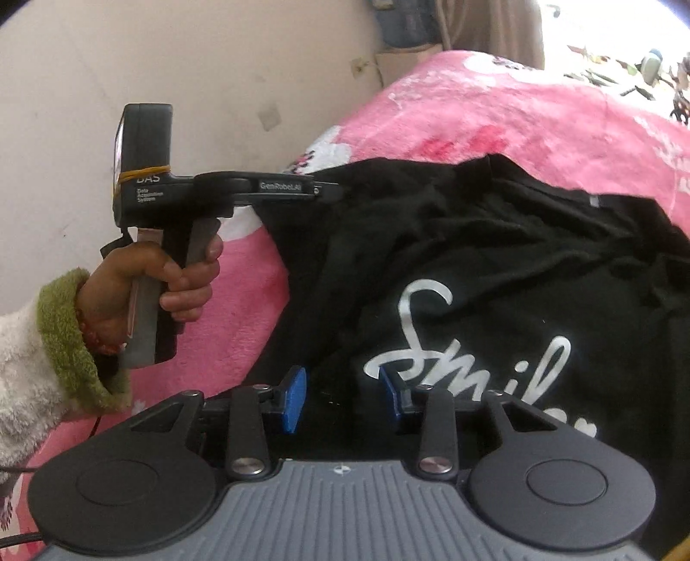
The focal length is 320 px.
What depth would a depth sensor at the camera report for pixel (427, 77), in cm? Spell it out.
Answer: Forty-eight centimetres.
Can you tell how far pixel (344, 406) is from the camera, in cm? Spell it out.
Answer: Twenty-one centimetres.
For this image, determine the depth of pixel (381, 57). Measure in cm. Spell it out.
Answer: One hundred nineteen centimetres.
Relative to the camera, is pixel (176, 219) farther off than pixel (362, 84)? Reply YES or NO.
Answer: NO.
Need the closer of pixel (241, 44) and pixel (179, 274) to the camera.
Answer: Pixel (179, 274).
